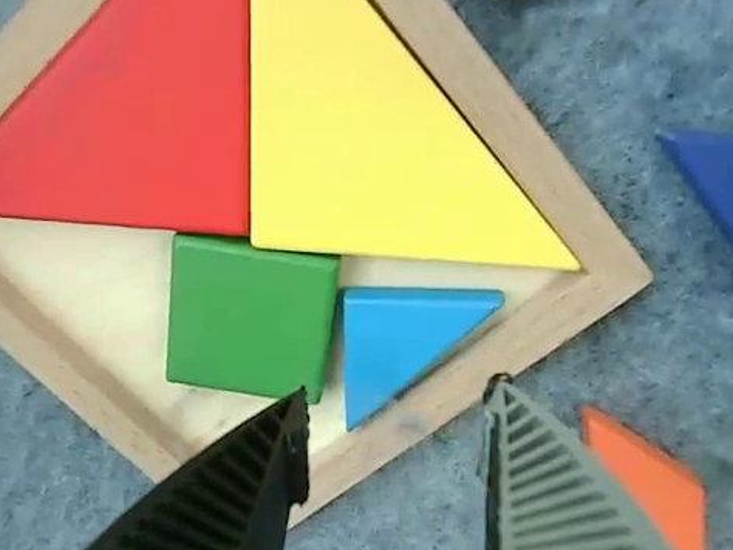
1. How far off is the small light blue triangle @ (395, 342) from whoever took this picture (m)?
Roughly 0.153 metres.
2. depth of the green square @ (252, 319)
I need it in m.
0.152 metres, roughly.
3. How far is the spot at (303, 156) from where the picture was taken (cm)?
The depth is 13.9 centimetres.
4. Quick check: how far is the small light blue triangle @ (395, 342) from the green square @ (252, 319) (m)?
About 0.032 metres, straight-line.
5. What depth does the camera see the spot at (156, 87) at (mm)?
Somewhere near 136 millimetres.
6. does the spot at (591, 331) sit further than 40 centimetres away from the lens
no
